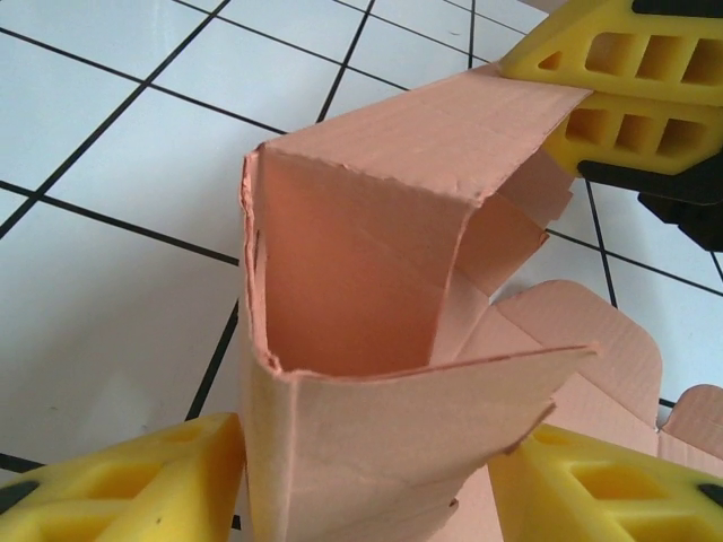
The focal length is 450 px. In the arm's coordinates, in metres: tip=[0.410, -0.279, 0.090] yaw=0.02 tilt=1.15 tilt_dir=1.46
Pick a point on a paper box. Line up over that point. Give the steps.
Paper box: pixel (362, 226)
Where the gripper would land: (366, 436)
Gap right in the image ≈ -0.014 m
Gap up in the image ≈ 0.014 m
Image right, in the arm's axes = (cos(yaw), sin(yaw)) = (cos(0.02), sin(0.02)) = (1.000, 0.020)
Image up, in the arm's axes = (-sin(yaw), cos(yaw)) = (-0.020, 1.000)
Move = gap right × image right + gap up × image up = -0.014 × (1.000, 0.020) + 0.014 × (-0.020, 1.000) = (-0.014, 0.014) m
New position = tip + move = (0.410, -0.279) + (-0.014, 0.014) = (0.396, -0.265) m
Length of the move = √((-0.014)² + 0.014²) = 0.01980 m
Lined up before the move (within 0.02 m)? 0.01980 < 0.02, so yes
